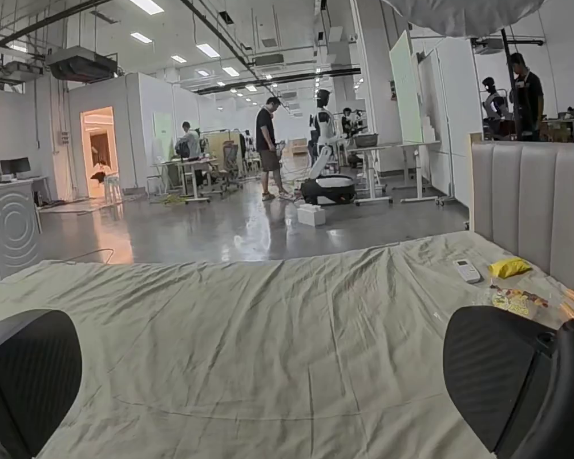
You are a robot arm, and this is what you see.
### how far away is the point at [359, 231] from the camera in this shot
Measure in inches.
114.7 inches or so.

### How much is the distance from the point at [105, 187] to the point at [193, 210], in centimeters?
My estimate is 250.2 centimeters.

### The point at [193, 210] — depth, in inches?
Somewhere near 182.5 inches.

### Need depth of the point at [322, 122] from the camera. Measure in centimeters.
The point at [322, 122] sits about 391.1 centimeters away.

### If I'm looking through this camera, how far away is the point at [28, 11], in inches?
Looks like 146.7 inches.

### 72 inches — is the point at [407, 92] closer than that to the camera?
No.

